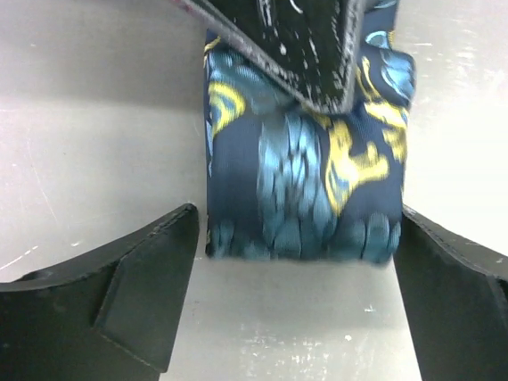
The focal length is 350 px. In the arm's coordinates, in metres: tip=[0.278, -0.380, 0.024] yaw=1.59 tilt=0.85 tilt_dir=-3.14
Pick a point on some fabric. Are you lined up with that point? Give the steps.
Fabric: pixel (306, 184)
Spot straight below the gripper: (292, 212)
Error right in the image ≈ 0.004 m
Error up in the image ≈ 0.015 m
Image right, in the arm's axes = (cos(yaw), sin(yaw)) = (cos(1.59), sin(1.59)) = (-0.019, 1.000)
Image up, in the arm's axes = (-sin(yaw), cos(yaw)) = (-1.000, -0.019)
Move = error right × image right + error up × image up = 0.004 × (-0.019, 1.000) + 0.015 × (-1.000, -0.019) = (-0.015, 0.004) m
Goal = tip + move = (0.278, -0.380) + (-0.015, 0.004) = (0.263, -0.376) m
Distance to move = √((-0.015)² + 0.004²) = 0.016 m
Lined up (within 0.02 m)? 0.016 < 0.02, so yes
